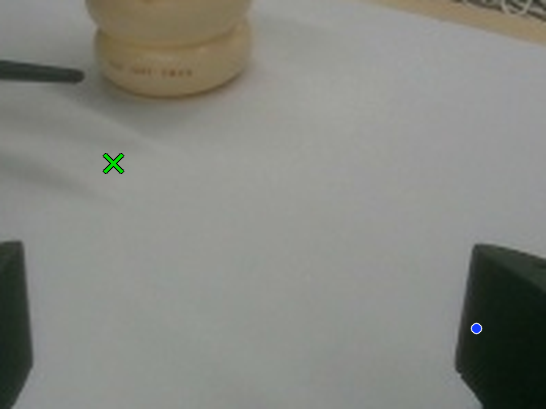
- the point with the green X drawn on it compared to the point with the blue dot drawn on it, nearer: point with the blue dot drawn on it
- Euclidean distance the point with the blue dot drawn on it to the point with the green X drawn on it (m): 0.24
